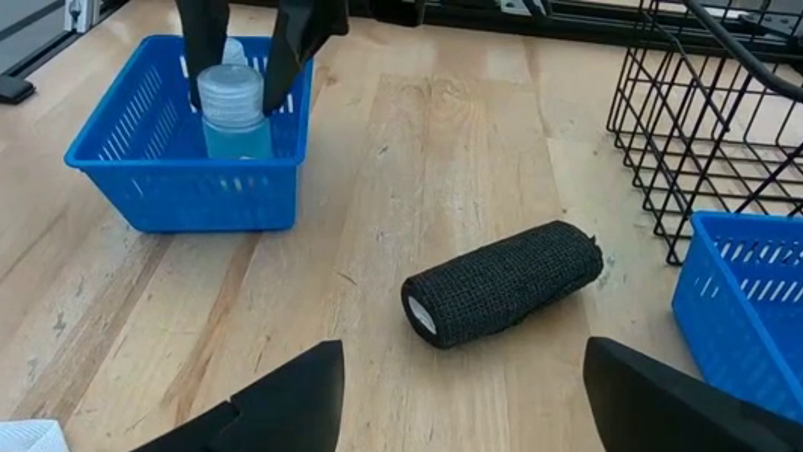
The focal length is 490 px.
Operator: Looking at this photo, what's the depth of the black roll? Use a full sentence.
Robot: The black roll has a depth from the camera of 0.227 m.
Operator: will need to grip the black roll, how wide is it
Use a full sentence.
Robot: The black roll has a width of 0.041 m.
Operator: Estimate the camera's range to the bottle at (230, 82). Use a full sentence.
Robot: From the viewpoint of this photo, the bottle at (230, 82) is 0.238 m away.
